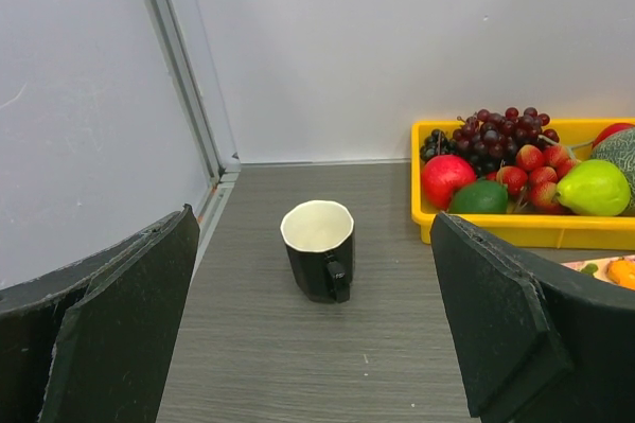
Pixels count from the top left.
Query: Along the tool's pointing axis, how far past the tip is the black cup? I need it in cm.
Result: 19.3
